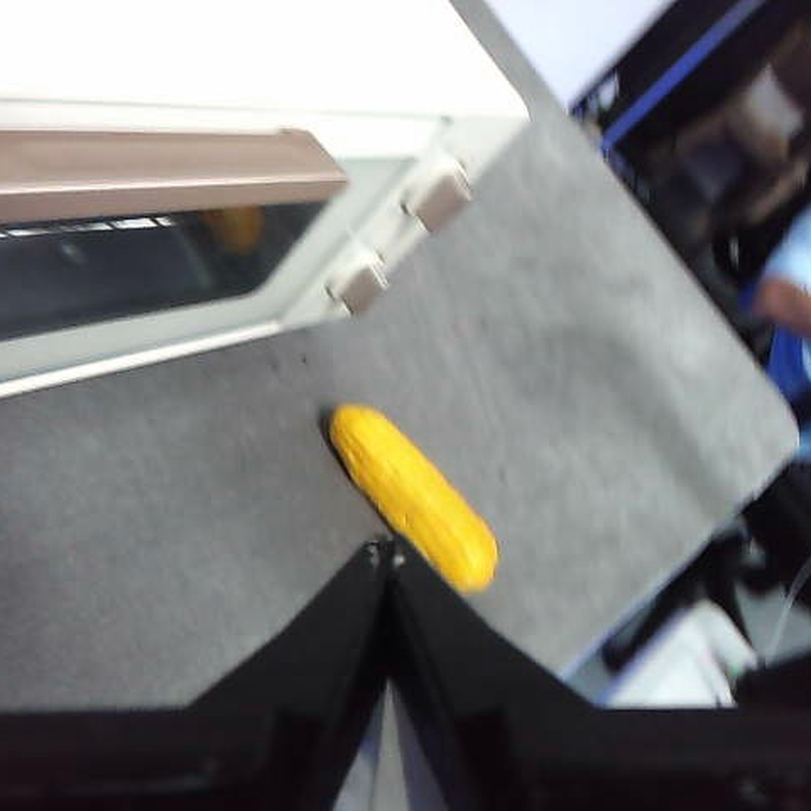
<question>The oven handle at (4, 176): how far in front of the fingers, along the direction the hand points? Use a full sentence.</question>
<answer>The gripper's remaining advance to be level with the oven handle at (4, 176) is 10 cm.</answer>
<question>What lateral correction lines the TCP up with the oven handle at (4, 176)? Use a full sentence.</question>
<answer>The arm's lateral step to align the jaws with the oven handle at (4, 176) is 10 cm left.</answer>
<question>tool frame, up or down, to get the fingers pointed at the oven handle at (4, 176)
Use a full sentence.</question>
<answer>In the gripper frame, the vertical direction toward the oven handle at (4, 176) is up.</answer>
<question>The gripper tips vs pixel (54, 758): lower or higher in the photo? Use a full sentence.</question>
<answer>In the photo, the gripper tips appear higher than pixel (54, 758).</answer>
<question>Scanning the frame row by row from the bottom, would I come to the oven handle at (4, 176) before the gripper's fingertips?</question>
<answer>No.</answer>
